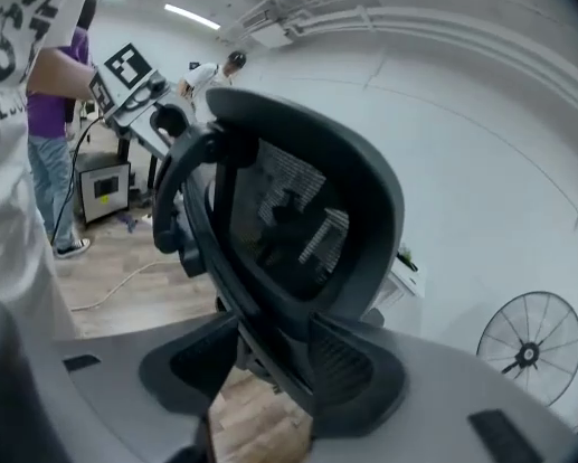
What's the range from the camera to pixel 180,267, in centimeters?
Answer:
103.2 centimeters
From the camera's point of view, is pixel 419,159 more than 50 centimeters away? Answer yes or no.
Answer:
yes
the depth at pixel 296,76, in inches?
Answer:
85.9 inches
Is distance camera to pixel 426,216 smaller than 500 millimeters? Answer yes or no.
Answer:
no
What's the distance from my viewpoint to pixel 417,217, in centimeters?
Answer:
127.4 centimeters
